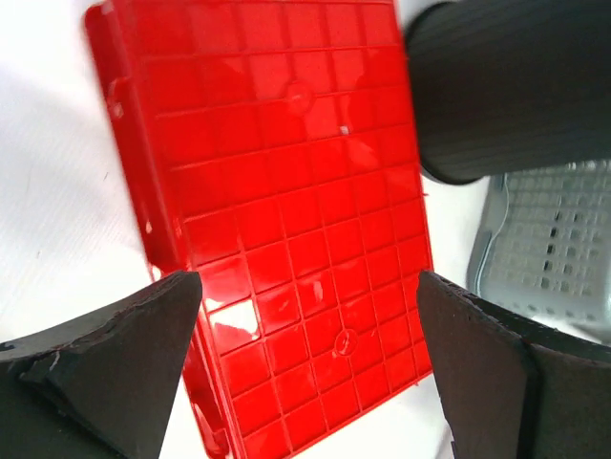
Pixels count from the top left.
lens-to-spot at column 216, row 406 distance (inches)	12.1
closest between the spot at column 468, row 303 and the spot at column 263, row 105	spot at column 468, row 303
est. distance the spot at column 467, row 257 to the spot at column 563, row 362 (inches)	20.6
